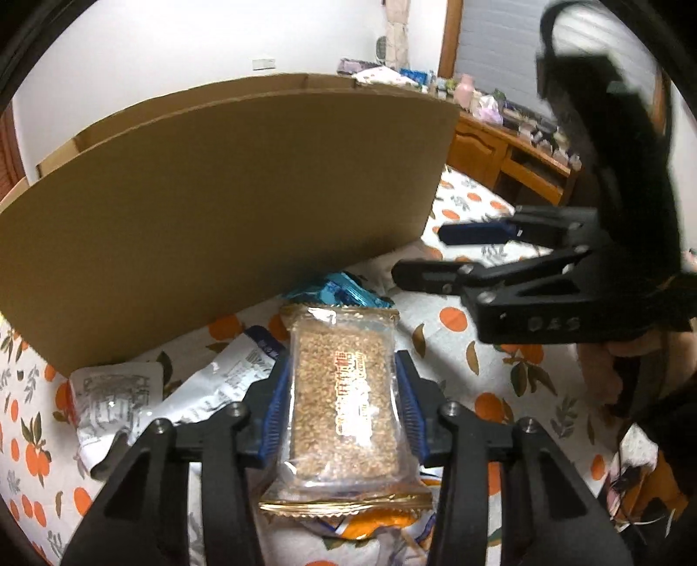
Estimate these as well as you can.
nearer of the surface at 255,242 and the surface at 443,209:
the surface at 255,242
estimated depth of the surface at 382,162:
14.0 cm
farther of the surface at 237,269 and the surface at 520,115:
the surface at 520,115
estimated depth of the surface at 482,235:
16.6 cm
the surface at 228,344 observed depth:
14.6 cm
direct distance the surface at 228,344–the surface at 237,269:
4.6 cm
